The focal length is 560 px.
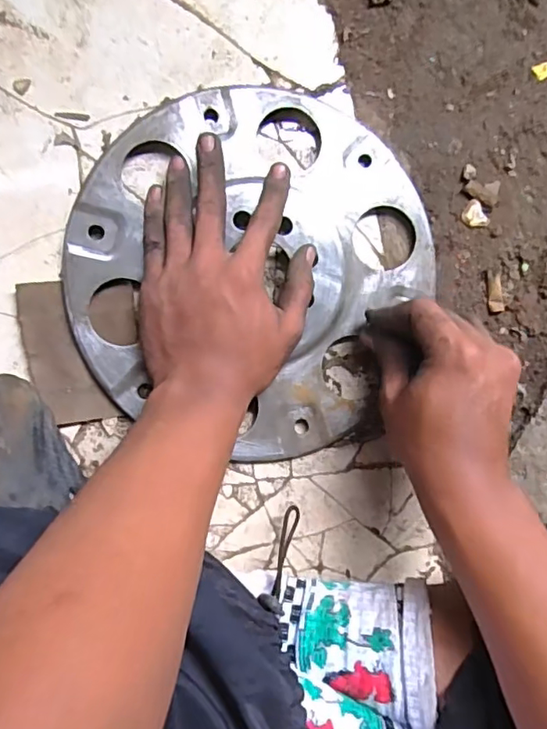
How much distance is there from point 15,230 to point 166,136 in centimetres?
12.3

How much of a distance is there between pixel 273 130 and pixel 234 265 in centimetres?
12.1

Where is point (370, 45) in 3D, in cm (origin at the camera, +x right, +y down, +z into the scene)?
(7.2, -23.9, 42.1)

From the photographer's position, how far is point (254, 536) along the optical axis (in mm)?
419

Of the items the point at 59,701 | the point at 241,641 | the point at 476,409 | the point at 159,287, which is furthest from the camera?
the point at 159,287

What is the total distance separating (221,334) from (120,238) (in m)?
0.107

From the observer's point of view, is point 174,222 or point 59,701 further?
point 174,222

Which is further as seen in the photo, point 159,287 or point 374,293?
point 374,293

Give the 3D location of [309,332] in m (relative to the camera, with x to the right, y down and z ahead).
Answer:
(0.026, -0.023, 0.408)

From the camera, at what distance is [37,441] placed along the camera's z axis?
315 millimetres

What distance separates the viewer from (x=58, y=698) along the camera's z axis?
0.167 meters

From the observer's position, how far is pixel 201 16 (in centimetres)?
40.5

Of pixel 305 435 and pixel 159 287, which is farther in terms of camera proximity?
pixel 305 435

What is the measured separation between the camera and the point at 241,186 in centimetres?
39.8

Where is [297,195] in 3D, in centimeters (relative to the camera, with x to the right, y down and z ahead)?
(1.7, -12.2, 40.6)

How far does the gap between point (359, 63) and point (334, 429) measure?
0.274 m

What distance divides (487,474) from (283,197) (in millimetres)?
223

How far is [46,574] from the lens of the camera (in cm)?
20.2

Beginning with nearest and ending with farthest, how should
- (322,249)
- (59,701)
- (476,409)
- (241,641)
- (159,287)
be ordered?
(59,701)
(241,641)
(476,409)
(159,287)
(322,249)

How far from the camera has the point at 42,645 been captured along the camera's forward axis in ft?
0.577

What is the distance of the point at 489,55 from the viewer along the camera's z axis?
43.5 cm

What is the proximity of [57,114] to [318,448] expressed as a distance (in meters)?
0.302

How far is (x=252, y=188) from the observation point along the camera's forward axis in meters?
0.400
